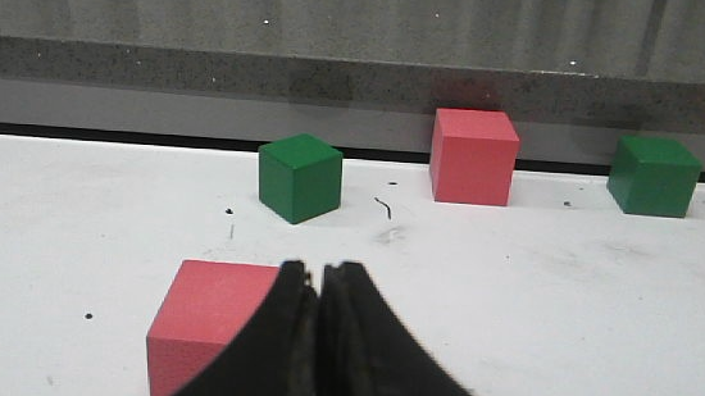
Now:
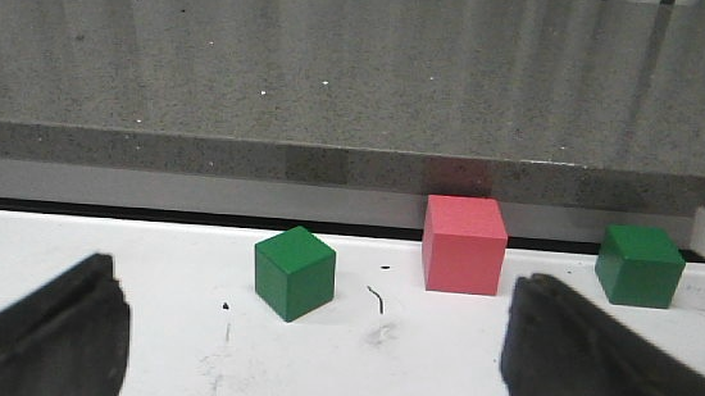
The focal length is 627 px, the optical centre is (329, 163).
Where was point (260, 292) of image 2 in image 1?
[265, 200]
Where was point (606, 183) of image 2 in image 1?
[619, 95]
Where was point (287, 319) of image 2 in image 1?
[293, 222]
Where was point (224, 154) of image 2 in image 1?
[228, 69]
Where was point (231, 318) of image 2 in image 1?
[235, 220]
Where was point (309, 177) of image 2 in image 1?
[314, 94]
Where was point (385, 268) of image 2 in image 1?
[392, 184]
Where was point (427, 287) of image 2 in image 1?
[436, 198]
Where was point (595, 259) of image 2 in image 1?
[606, 178]
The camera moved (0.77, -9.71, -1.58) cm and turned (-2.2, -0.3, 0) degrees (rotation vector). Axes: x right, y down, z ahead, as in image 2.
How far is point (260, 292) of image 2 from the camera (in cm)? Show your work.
In image 1: (265, 200)
Lens distortion: small
Without the rotation = (265, 200) rotated by (2.2, 0.3, 0) degrees = (268, 176)
Shift in y = 176 - 292 = -116 px
Pixels from centre = 176 - 163 = 13 px
Depth = (focal length · move down - pixels from centre · move ahead) / shift = (627 · (-9.71) - 13 · (-1.58)) / (-116) = (-6088.17 - (-20.54)) / (-116) = -6067.63 / (-116) = 52.3 cm
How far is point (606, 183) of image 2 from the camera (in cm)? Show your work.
In image 1: (619, 95)
Lens distortion: small
Without the rotation = (619, 95) rotated by (2.2, 0.3, 0) degrees = (624, 70)
Shift in y = 70 - 183 = -113 px
Pixels from centre = 70 - 163 = -93 px
Depth = (focal length · move down - pixels from centre · move ahead) / shift = (627 · (-9.71) - (-93) · (-1.58)) / (-113) = (-6088.17 - 146.94) / (-113) = -6235.11 / (-113) = 55.2 cm
